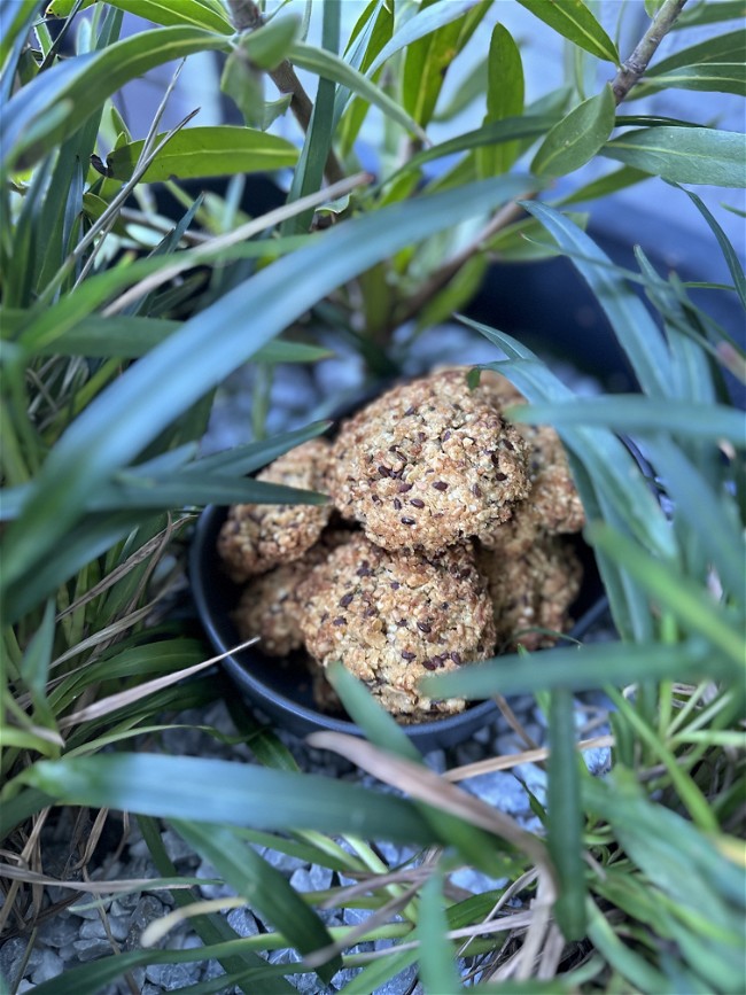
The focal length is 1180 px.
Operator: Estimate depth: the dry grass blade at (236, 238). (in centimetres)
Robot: 33.2 cm.
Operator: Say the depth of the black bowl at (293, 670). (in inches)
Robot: 17.3 in.
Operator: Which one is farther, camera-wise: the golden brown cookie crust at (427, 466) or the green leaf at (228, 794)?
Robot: The golden brown cookie crust.
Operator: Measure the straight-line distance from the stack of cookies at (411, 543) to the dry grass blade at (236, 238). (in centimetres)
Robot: 11.2 cm.
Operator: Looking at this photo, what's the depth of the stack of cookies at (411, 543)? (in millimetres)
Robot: 380 mm.
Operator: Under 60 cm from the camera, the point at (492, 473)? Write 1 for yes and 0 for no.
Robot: 1
